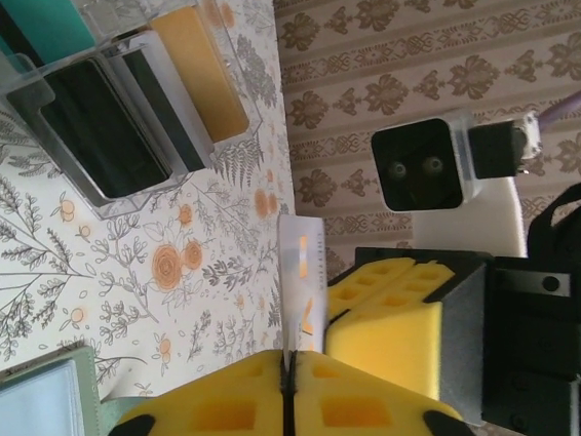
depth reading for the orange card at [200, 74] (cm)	25.4
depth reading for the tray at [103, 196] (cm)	26.3
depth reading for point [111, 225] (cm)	28.5
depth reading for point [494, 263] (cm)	16.6
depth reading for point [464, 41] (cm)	62.7
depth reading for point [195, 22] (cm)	23.7
